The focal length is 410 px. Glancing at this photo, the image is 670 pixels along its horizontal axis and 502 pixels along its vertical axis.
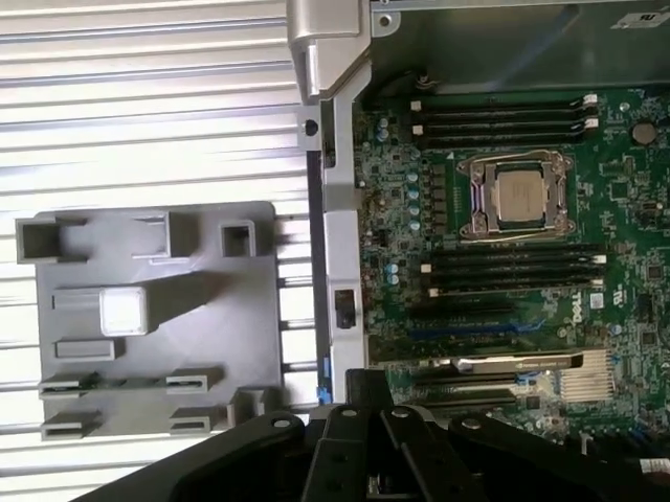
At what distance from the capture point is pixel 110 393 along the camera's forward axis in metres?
0.372

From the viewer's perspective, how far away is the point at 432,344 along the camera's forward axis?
321 mm

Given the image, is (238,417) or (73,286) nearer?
(238,417)

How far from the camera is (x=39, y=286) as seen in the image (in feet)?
1.217

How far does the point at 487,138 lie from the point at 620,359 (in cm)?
22.7

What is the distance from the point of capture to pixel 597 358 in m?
0.352

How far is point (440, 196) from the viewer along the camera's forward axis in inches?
13.89

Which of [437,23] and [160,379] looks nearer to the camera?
[437,23]

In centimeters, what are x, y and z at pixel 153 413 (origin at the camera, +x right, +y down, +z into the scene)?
(-16.5, 14.4, 37.2)

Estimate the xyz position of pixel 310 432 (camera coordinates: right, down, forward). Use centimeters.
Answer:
(-0.6, 4.5, 10.4)

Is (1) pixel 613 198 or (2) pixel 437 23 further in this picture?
(1) pixel 613 198

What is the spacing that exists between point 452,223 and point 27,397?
42.2cm

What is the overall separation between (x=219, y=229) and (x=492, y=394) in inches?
10.79

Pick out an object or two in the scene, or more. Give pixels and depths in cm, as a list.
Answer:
- ram (134, 384): 36.6 cm
- silver CPU socket (518, 195): 35.1 cm

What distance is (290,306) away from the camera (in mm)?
379

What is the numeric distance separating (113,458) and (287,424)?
1.215 ft

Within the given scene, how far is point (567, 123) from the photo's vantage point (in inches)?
13.94

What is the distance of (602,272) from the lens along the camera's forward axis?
35.2 centimetres
